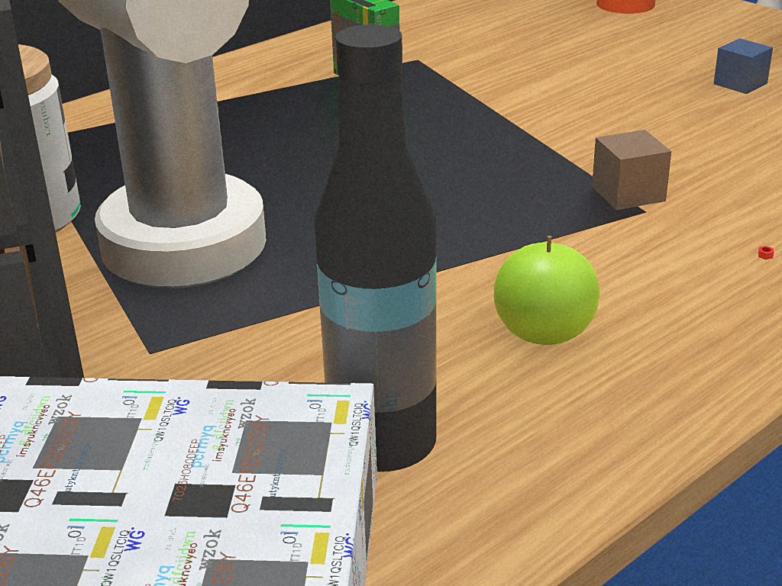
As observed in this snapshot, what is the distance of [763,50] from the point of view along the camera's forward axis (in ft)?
3.434

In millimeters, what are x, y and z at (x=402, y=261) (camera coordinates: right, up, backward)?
(5, 15, -564)

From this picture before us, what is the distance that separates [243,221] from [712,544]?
1.117 meters

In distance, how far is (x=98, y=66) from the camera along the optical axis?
1.313m

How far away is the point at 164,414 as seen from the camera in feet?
1.884

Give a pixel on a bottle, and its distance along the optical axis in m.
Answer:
(379, 252), 0.558 m

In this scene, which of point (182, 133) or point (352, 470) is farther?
point (182, 133)

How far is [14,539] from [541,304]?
0.327 m

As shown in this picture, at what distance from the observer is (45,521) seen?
51.2 centimetres

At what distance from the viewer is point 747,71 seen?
3.419ft

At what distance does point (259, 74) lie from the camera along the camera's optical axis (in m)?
1.119

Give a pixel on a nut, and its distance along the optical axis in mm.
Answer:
(765,252), 805 mm

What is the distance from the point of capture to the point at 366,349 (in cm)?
58.8

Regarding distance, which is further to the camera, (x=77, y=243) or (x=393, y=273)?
(x=77, y=243)

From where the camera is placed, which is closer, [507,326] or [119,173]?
[507,326]

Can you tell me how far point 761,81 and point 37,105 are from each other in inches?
24.92

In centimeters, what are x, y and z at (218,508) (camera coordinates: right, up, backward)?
(-7.6, -9.4, -51.7)

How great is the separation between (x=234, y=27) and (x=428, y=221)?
0.240 m

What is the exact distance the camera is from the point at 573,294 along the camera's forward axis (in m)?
0.692
